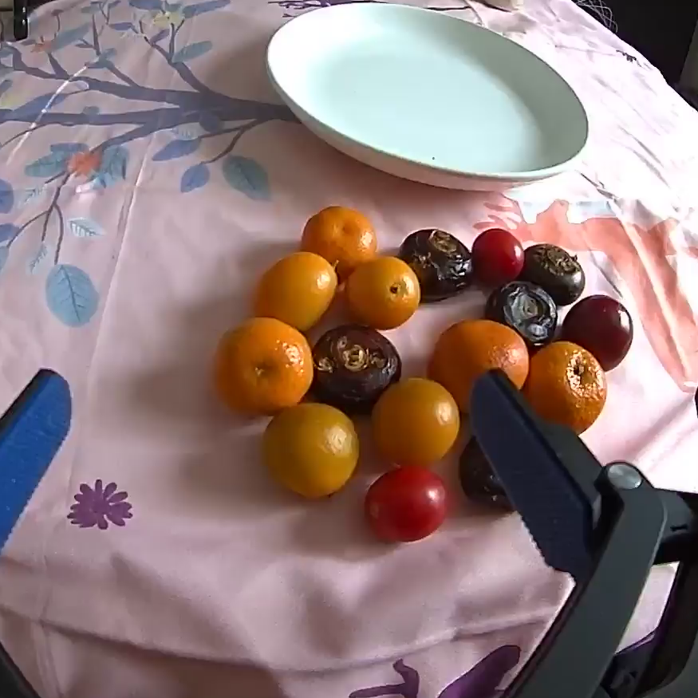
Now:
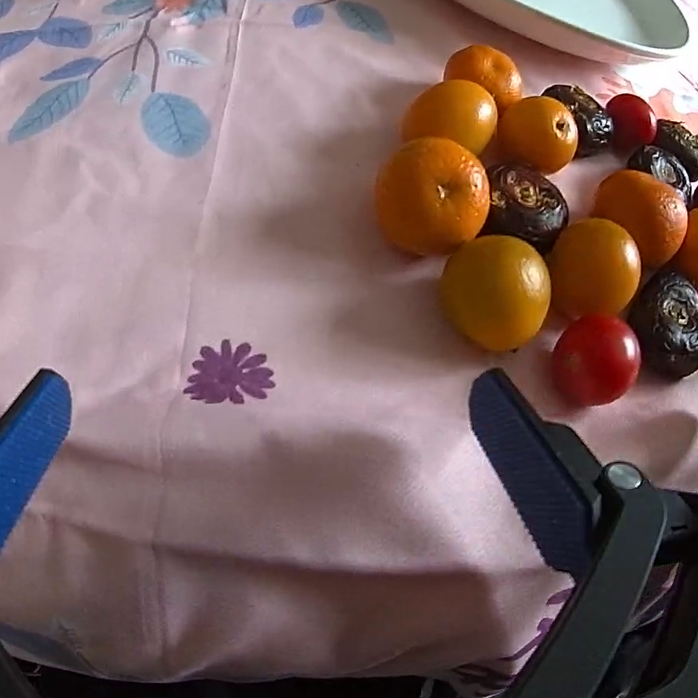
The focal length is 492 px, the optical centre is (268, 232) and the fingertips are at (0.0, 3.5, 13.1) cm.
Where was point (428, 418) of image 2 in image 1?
[245, 550]
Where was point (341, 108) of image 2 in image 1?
[210, 276]
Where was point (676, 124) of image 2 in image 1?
[551, 249]
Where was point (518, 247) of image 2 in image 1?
[325, 416]
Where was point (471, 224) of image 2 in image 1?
[288, 394]
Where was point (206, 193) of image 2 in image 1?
[91, 359]
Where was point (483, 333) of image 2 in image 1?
[295, 485]
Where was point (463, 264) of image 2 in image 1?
[272, 433]
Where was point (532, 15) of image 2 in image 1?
[401, 162]
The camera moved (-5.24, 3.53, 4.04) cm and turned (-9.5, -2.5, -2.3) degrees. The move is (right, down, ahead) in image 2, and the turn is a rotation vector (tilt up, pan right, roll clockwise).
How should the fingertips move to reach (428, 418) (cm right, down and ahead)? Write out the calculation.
Same point in image 1: (245, 550)
Lens distortion: too large to triangulate
Estimated depth ≈ 13.6 cm
Right of the camera ≈ 4.9 cm
Down from the camera ≈ 5.7 cm
From the fingertips = (right, down, depth) - fingertips = (4.9, 5.7, 13.6) - (0.0, 3.5, 13.1) = (4.9, 2.2, 0.5) cm
Between the fingers? no
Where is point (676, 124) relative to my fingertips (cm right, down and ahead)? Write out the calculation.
Same point in image 1: (551, 249)
Lens distortion: too large to triangulate
Estimated depth ≈ 18.9 cm
Right of the camera ≈ 21.7 cm
Down from the camera ≈ -5.7 cm
From the fingertips = (right, down, depth) - fingertips = (21.7, -5.7, 18.9) - (0.0, 3.5, 13.1) = (21.7, -9.2, 5.8) cm
Between the fingers? no
